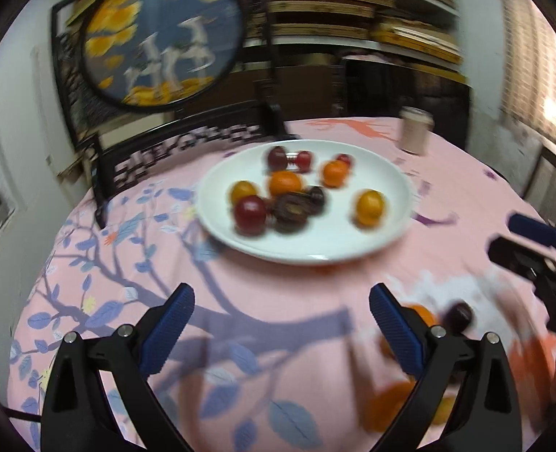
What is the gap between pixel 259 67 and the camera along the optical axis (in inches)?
35.67

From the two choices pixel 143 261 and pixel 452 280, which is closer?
pixel 452 280

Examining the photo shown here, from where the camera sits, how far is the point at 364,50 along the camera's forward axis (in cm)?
87.3

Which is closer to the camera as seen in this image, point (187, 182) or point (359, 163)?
point (359, 163)

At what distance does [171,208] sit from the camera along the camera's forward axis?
0.28 m

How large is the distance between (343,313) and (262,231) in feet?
0.37

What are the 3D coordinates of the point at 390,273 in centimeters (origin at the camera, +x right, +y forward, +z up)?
(10.2, 18.1, -4.3)

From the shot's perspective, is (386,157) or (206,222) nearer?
(206,222)

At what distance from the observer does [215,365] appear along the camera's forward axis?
0.13 meters

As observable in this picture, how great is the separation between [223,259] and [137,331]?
0.462 feet

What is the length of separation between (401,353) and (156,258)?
0.766 feet

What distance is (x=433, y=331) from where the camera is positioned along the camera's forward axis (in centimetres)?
6.3

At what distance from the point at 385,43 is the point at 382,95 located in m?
0.35

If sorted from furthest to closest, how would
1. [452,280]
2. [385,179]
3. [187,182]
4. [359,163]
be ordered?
[187,182]
[359,163]
[385,179]
[452,280]

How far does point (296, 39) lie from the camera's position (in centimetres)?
80.0

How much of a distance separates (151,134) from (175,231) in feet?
0.65

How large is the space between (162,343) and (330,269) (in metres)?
0.15

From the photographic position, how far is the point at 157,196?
0.30 meters

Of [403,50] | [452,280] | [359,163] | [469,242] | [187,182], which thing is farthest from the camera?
[403,50]

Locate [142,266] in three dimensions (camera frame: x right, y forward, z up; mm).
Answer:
(-147, 207, -44)

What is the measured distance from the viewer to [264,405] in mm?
110

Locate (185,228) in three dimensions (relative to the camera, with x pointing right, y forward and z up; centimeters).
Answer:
(-10.9, 24.6, -0.3)

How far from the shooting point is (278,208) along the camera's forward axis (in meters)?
0.21
